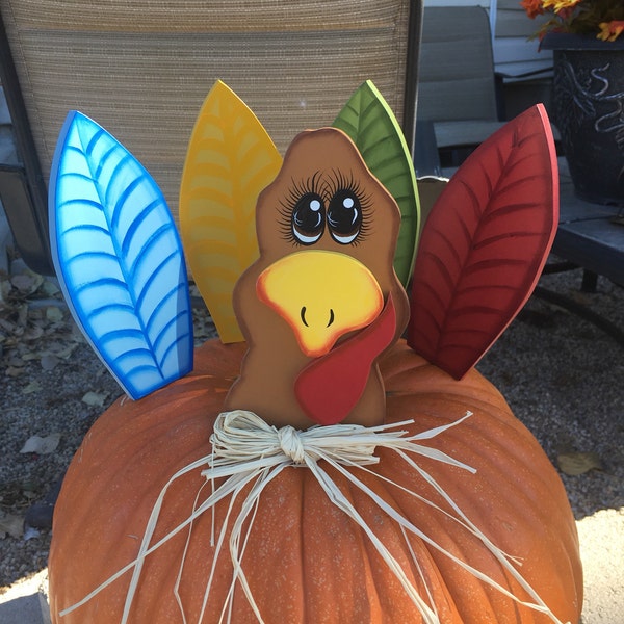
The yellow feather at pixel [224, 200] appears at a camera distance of 88 cm.
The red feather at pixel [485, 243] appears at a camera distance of 84 cm.
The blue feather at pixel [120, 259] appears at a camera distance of 84 cm.
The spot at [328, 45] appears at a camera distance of 113 cm.
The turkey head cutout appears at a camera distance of 78 cm.
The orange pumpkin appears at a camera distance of 78 cm.
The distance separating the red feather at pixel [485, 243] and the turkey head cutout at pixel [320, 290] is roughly 15 cm.
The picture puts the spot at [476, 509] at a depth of 80 cm.
